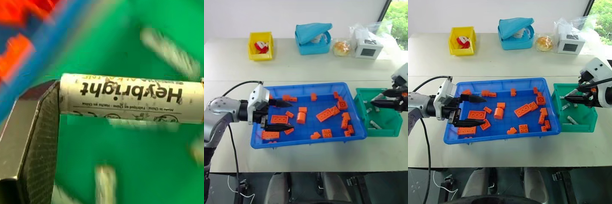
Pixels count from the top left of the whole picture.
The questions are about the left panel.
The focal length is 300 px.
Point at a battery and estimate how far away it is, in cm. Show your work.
Pixel: (132, 97)
Edge pixels: (132, 120), (134, 78)
Size in pixels = √((134 - 132)² + (120 - 78)²) = 42 px
Actual size ≈ 1.3 cm
Distance from the camera = focal length × actual size / size in pixels = 300 × 1.3 / 42 = 9.3 cm
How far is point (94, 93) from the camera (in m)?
0.098
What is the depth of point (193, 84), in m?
0.098
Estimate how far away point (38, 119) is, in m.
0.072
